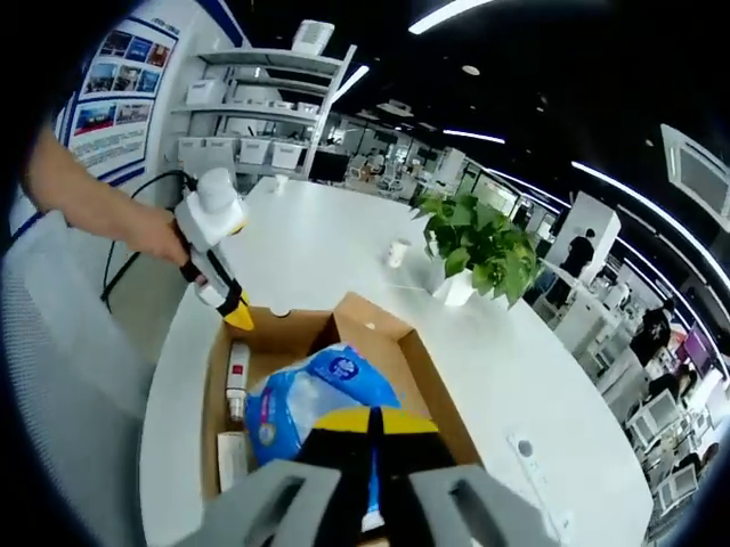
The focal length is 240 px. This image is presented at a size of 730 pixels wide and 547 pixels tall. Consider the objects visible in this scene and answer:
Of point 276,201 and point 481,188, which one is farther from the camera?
point 481,188

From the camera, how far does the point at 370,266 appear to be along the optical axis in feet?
2.293

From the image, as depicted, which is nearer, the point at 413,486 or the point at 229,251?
the point at 413,486

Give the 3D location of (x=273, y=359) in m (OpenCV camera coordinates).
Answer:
(-0.154, 0.099, 0.333)

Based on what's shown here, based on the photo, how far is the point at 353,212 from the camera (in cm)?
111.2

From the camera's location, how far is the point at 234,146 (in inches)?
60.62

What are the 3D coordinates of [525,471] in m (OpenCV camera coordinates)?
(0.266, 0.315, 0.277)

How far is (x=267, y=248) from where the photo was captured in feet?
1.937

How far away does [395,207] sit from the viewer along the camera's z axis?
1.524 meters

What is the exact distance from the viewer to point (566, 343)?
226.7 centimetres

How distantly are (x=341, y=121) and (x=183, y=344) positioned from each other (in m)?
6.695

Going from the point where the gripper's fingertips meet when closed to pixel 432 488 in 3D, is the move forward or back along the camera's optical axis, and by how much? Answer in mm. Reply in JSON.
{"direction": "back", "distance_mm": 78}

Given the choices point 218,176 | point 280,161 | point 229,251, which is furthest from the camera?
point 280,161

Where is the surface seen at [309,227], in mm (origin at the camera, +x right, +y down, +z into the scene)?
(-227, -232, 790)

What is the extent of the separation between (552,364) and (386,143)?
21.052ft

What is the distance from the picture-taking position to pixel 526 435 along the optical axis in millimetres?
348

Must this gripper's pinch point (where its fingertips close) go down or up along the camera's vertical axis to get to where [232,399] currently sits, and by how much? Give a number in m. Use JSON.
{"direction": "down", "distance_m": 0.073}

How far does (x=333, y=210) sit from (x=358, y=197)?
44.5cm

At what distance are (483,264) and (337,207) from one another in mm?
786

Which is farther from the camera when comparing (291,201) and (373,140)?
(373,140)

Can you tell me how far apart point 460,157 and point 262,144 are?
5.193 m

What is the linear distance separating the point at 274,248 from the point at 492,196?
19.373ft

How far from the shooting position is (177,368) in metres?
0.251

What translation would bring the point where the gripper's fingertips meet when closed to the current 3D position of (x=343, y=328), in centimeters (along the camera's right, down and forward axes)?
(-5.4, -0.8, 19.5)

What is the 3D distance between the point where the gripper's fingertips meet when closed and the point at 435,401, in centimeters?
24.2

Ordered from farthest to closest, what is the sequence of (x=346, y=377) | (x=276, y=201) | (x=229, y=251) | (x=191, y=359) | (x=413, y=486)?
(x=276, y=201)
(x=229, y=251)
(x=191, y=359)
(x=346, y=377)
(x=413, y=486)

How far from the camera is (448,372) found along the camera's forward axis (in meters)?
0.444
